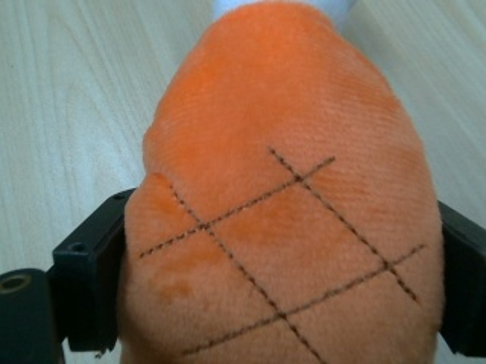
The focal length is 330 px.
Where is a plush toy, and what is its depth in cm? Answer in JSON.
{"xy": [283, 261], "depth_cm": 5.5}
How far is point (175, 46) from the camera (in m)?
0.139
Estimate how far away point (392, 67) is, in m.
0.128
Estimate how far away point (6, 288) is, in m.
0.062
